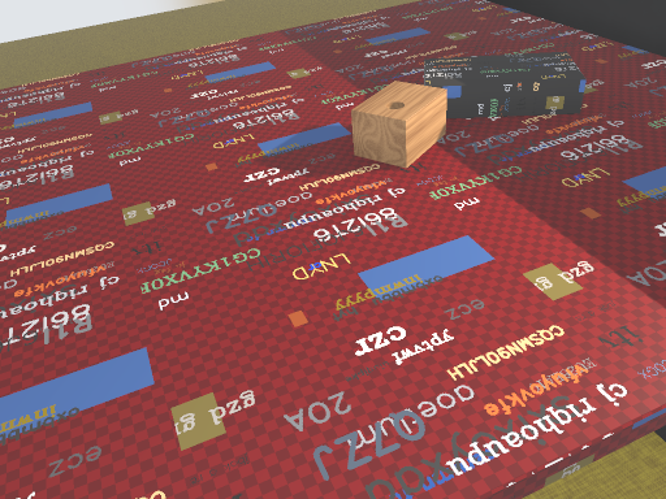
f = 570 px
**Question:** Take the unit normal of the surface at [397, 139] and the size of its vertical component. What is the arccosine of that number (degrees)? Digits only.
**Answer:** 90

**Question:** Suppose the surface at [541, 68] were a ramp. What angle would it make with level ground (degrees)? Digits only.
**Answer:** 0

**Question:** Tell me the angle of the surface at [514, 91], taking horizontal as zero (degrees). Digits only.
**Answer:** 90

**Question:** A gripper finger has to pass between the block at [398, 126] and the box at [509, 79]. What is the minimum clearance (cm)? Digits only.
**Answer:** 3

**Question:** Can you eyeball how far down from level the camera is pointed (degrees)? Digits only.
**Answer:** 37

